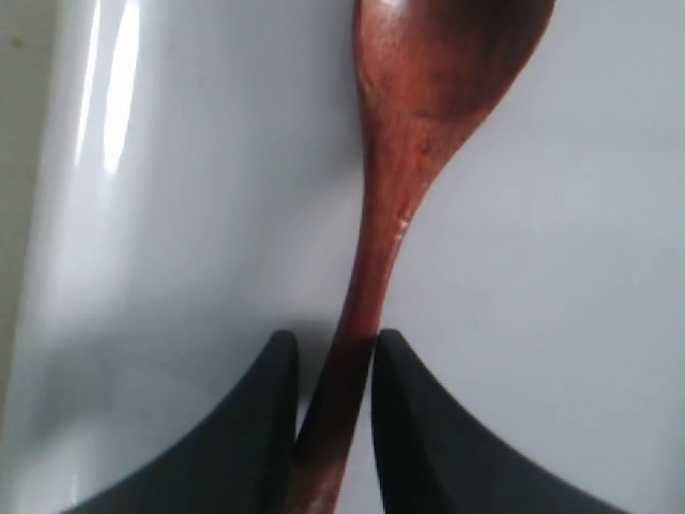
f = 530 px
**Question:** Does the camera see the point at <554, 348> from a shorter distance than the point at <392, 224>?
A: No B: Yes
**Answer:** A: No

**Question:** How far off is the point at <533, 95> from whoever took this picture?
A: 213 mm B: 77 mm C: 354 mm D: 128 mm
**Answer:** D: 128 mm

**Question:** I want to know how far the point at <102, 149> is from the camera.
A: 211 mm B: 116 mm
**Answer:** B: 116 mm

